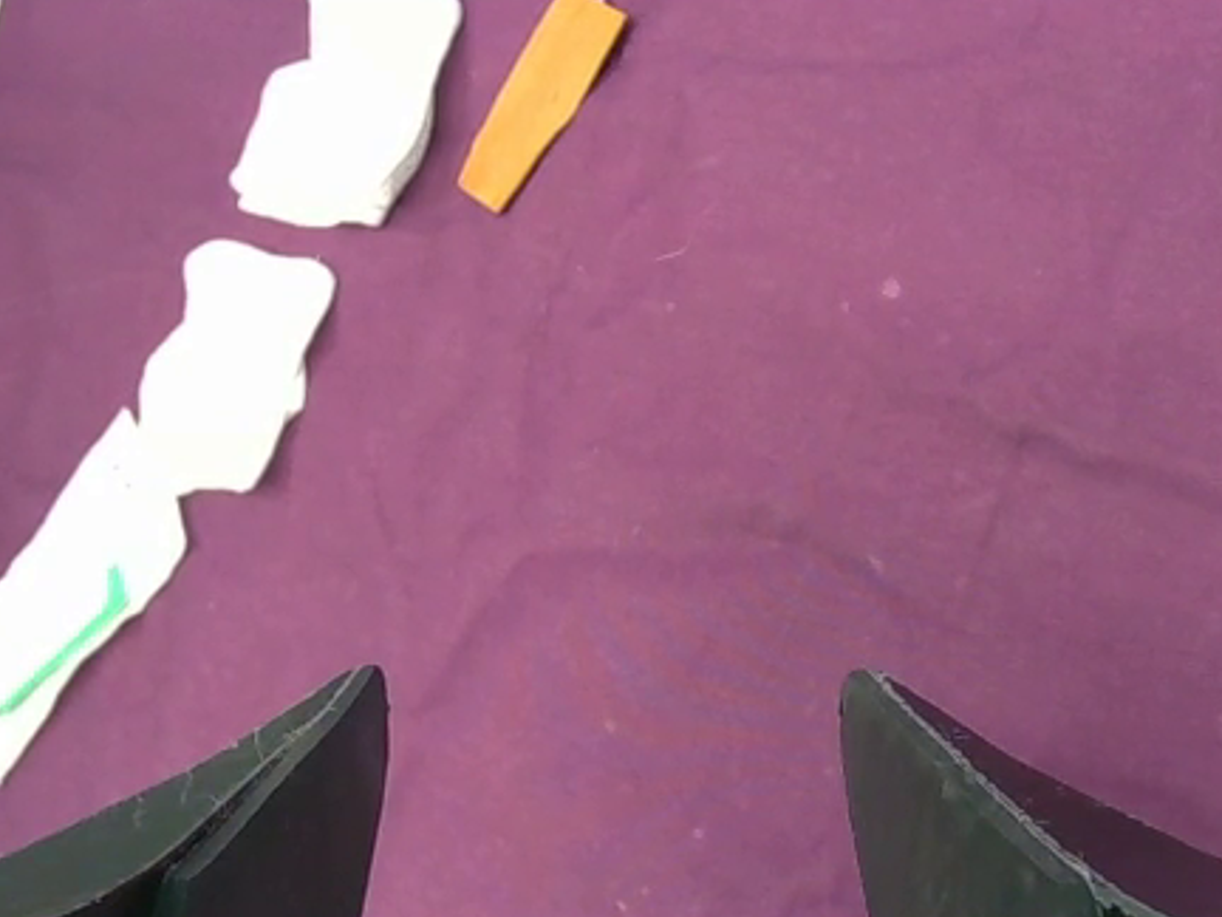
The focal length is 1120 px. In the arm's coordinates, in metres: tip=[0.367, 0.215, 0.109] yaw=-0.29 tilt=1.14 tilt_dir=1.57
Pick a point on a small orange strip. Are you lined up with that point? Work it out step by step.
Small orange strip: at (538, 94)
Spot straight below the gripper: (849, 722)
Offset right in the image ≈ -0.071 m
Offset up in the image ≈ 0.158 m
Image right, in the arm's axes = (cos(yaw), sin(yaw)) = (cos(-0.29), sin(-0.29)) = (0.958, -0.286)
Image up, in the arm's axes = (-sin(yaw), cos(yaw)) = (0.286, 0.958)
Move = offset right × image right + offset up × image up = -0.071 × (0.958, -0.286) + 0.158 × (0.286, 0.958) = (-0.023, 0.172) m
New position = tip + move = (0.367, 0.215) + (-0.023, 0.172) = (0.344, 0.387) m
Distance to move = √((-0.023)² + 0.172²) = 0.174 m
Lined up (within 0.02 m)? 0.174 ≥ 0.02, so no
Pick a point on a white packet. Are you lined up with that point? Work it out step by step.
White packet: at (49, 632)
Spot straight below the gripper: (849, 722)
Offset right in the image ≈ -0.267 m
Offset up in the image ≈ 0.034 m
Image right, in the arm's axes = (cos(yaw), sin(yaw)) = (cos(-0.29), sin(-0.29)) = (0.958, -0.286)
Image up, in the arm's axes = (-sin(yaw), cos(yaw)) = (0.286, 0.958)
Move = offset right × image right + offset up × image up = -0.267 × (0.958, -0.286) + 0.034 × (0.286, 0.958) = (-0.246, 0.109) m
New position = tip + move = (0.367, 0.215) + (-0.246, 0.109) = (0.121, 0.324) m
Distance to move = √((-0.246)² + 0.109²) = 0.269 m
Lined up (within 0.02 m)? 0.269 ≥ 0.02, so no
